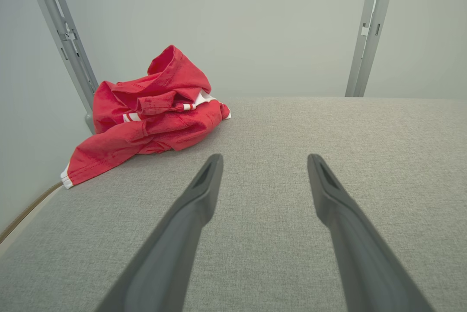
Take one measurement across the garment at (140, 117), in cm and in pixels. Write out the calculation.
Physical size: about 22.9 cm
Opposite edges: (72, 154), (208, 81)
Size in the image = sqrt((208 - 72)^2 + (154 - 81)^2) = 154 px
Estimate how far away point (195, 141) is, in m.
0.324
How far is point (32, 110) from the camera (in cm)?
53.6
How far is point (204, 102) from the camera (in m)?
0.333
